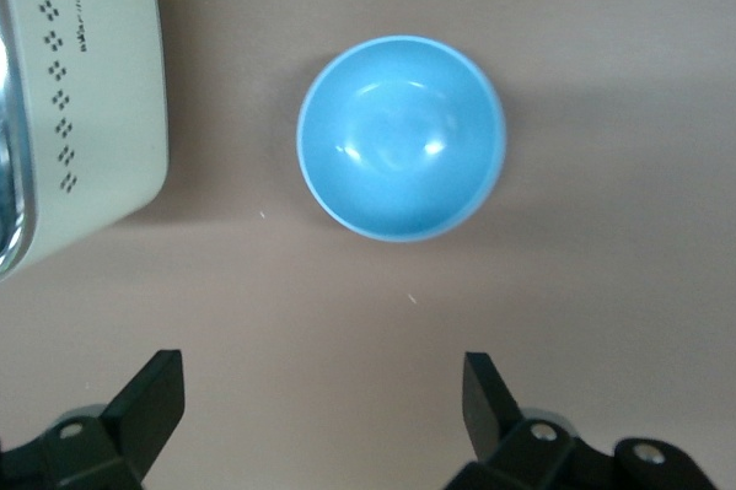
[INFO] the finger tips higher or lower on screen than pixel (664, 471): higher
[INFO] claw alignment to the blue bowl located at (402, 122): 45 mm to the right, 102 mm up
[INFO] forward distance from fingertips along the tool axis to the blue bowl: 178 mm
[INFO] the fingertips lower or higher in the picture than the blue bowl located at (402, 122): lower
